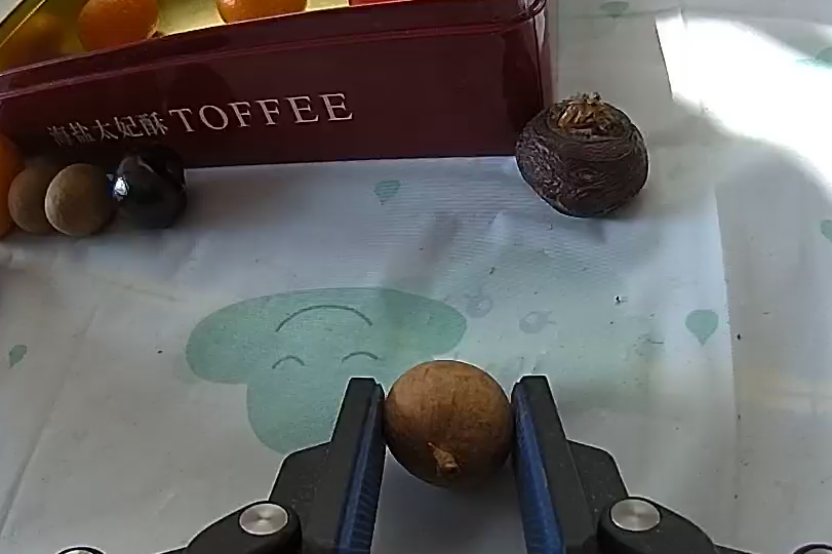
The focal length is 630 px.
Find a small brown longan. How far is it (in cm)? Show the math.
Location: (449, 436)
Endpoints: (449, 360), (449, 486)
Span in pixels = 486 - 360 = 126 px
Physical span ≈ 2.3 cm
Distance = focal length * physical span / span in pixels = 630 * 2.3 / 126 = 11.5 cm
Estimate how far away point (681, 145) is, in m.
0.17
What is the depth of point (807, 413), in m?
0.11
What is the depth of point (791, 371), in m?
0.12
